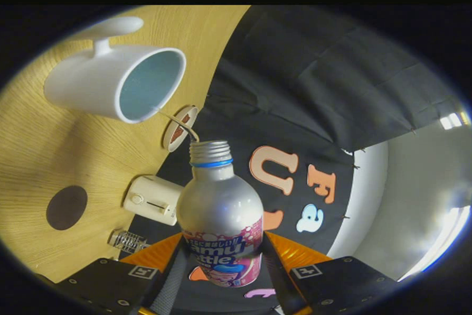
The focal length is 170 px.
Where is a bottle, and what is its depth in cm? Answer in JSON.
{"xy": [219, 207], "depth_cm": 10.5}
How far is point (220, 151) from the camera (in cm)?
10.8
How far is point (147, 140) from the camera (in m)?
0.416
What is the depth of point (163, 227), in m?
0.718
